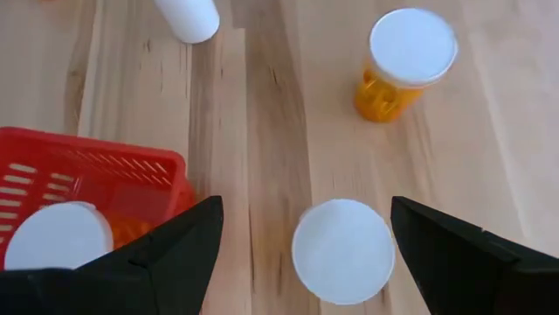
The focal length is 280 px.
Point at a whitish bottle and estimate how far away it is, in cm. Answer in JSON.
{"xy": [188, 17], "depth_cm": 20.6}
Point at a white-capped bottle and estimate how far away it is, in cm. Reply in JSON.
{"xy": [342, 251], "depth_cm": 12.3}
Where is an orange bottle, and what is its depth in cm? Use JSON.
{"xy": [406, 61], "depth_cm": 14.7}
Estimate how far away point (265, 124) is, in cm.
21.1
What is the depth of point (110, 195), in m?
0.199
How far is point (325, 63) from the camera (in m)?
0.222
